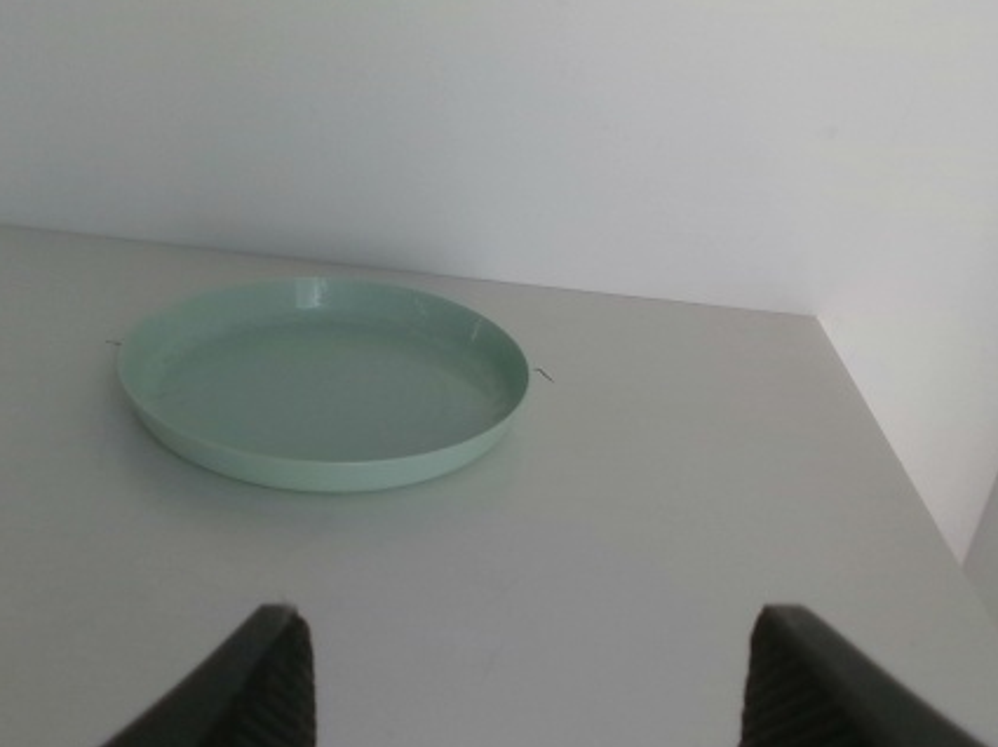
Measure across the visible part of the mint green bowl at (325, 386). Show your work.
Physical span ~ 17.9 cm
Edge pixels: (120, 385), (529, 385)
Span in pixels = 529 - 120 = 409 px
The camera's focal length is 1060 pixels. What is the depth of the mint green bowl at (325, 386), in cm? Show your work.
Depth = focal length * physical span / span in pixels = 1060 * 17.9 / 409 = 46.4 cm
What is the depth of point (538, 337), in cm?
58.0
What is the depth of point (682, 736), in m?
0.326
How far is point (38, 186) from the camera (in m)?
0.633
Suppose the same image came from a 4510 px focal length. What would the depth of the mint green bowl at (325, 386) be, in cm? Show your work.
Depth = focal length * physical span / span in pixels = 4510 * 17.9 / 409 = 197.4 cm
